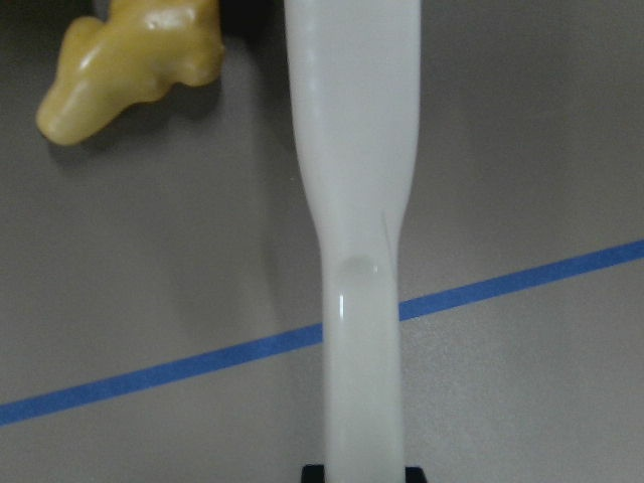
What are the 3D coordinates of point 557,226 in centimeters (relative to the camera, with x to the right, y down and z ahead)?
(11.8, -0.7, 23.4)

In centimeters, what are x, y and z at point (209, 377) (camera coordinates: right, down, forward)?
(-5.5, 6.6, 22.4)

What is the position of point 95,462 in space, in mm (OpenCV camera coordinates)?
(-111, 108, 225)

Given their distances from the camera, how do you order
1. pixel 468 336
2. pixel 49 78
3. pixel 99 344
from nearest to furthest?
pixel 49 78, pixel 99 344, pixel 468 336

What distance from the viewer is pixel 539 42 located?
0.21 meters

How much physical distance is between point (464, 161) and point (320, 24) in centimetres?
12.0

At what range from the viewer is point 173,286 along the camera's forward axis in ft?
0.70

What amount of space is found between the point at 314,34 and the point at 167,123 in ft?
0.33

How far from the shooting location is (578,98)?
22.1 cm

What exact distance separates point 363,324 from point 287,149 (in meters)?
0.11

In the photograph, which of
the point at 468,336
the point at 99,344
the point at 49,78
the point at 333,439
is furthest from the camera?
the point at 468,336

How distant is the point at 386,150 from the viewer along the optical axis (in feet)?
0.41

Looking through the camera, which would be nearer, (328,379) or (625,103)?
(328,379)

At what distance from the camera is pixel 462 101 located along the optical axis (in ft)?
0.70

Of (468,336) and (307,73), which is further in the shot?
(468,336)

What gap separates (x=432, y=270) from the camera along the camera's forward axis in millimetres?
229

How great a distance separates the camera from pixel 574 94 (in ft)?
0.72

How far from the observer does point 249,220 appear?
212mm

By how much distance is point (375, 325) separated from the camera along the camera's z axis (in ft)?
0.40

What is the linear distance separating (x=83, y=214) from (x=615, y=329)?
0.897 feet

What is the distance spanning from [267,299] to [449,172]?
0.345ft

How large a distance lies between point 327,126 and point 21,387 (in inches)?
7.58

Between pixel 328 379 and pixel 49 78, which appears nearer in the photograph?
pixel 328 379
